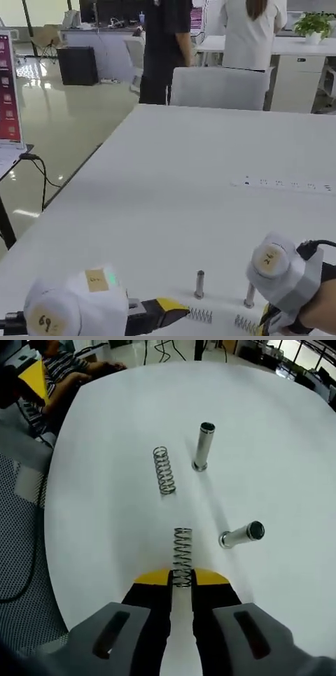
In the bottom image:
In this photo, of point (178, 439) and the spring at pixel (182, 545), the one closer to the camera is the spring at pixel (182, 545).
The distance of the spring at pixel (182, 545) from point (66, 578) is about five inches.
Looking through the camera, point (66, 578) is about five inches away.
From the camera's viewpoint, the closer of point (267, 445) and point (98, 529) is point (98, 529).
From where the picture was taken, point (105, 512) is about six inches away.
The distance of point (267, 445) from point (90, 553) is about ten inches.
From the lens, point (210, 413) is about seven inches away.
